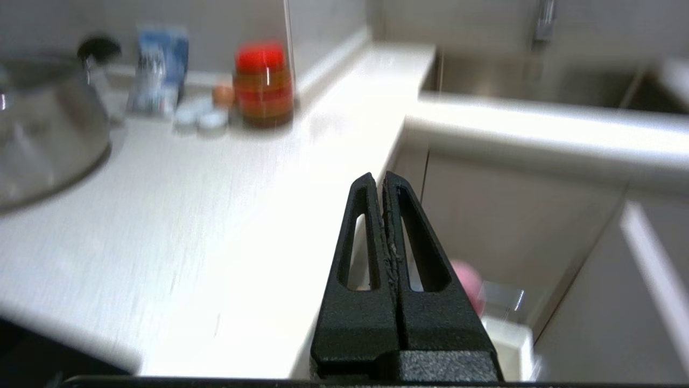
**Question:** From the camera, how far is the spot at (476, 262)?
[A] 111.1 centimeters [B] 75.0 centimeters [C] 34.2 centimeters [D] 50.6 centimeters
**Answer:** [B]

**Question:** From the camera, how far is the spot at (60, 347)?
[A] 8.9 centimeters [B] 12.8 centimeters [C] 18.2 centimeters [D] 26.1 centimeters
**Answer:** [D]

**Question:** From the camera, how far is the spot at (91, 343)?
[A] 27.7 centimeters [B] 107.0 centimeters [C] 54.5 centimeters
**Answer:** [A]

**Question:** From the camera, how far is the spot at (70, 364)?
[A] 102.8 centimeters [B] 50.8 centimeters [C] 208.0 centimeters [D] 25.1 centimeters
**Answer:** [D]

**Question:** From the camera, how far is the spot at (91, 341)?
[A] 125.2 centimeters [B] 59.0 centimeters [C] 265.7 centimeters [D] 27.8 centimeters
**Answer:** [D]

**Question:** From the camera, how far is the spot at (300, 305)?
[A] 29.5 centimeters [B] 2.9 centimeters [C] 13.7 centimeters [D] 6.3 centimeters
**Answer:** [A]

